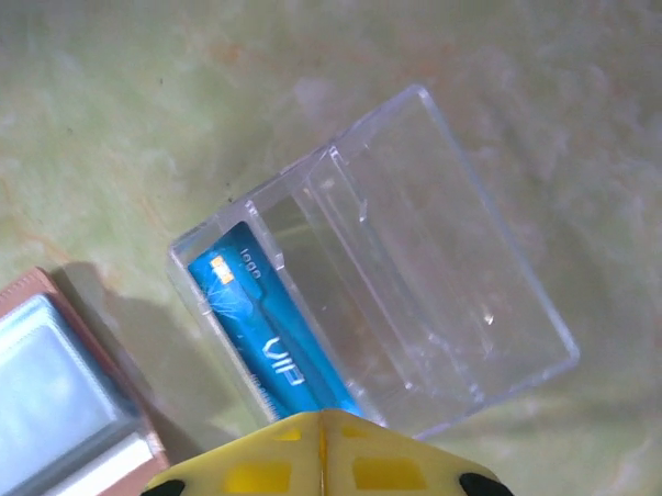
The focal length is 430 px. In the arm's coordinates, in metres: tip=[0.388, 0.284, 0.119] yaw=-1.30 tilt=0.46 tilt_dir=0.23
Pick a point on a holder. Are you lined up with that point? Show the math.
Holder: at (36, 406)
Going straight down, the gripper lands at: (317, 369)
Error right in the image ≈ -0.121 m
Error up in the image ≈ -0.019 m
Image right, in the arm's axes = (cos(yaw), sin(yaw)) = (cos(-1.30), sin(-1.30)) = (0.267, -0.964)
Image up, in the arm's axes = (-sin(yaw), cos(yaw)) = (0.964, 0.267)
Move = error right × image right + error up × image up = -0.121 × (0.267, -0.964) + (-0.019) × (0.964, 0.267) = (-0.051, 0.112) m
New position = tip + move = (0.388, 0.284) + (-0.051, 0.112) = (0.337, 0.396) m
Length of the move = √((-0.051)² + 0.112²) = 0.123 m
Lined up (within 0.02 m)? 0.123 ≥ 0.02, so no
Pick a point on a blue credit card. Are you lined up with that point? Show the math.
Blue credit card: at (261, 318)
Going straight down, the gripper lands at: (317, 369)
Error right in the image ≈ -0.021 m
Error up in the image ≈ 0.018 m
Image right, in the arm's axes = (cos(yaw), sin(yaw)) = (cos(-1.30), sin(-1.30)) = (0.267, -0.964)
Image up, in the arm's axes = (-sin(yaw), cos(yaw)) = (0.964, 0.267)
Move = error right × image right + error up × image up = -0.021 × (0.267, -0.964) + 0.018 × (0.964, 0.267) = (0.012, 0.025) m
New position = tip + move = (0.388, 0.284) + (0.012, 0.025) = (0.400, 0.309) m
Length of the move = √(0.012² + 0.025²) = 0.028 m
Lined up (within 0.02 m)? 0.028 ≥ 0.02, so no
